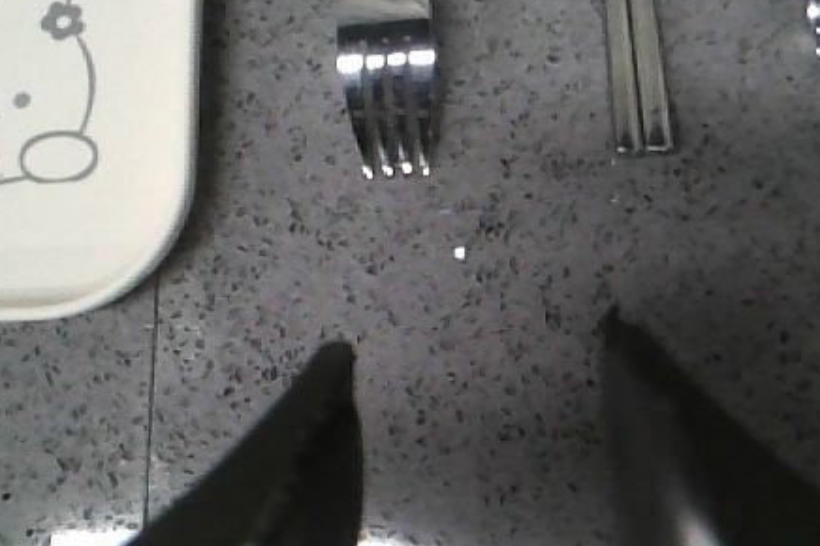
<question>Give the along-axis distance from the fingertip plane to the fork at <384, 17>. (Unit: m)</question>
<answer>That'd be 0.131m.</answer>
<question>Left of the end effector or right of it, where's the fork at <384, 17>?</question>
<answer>For the fork at <384, 17>, it's left.</answer>
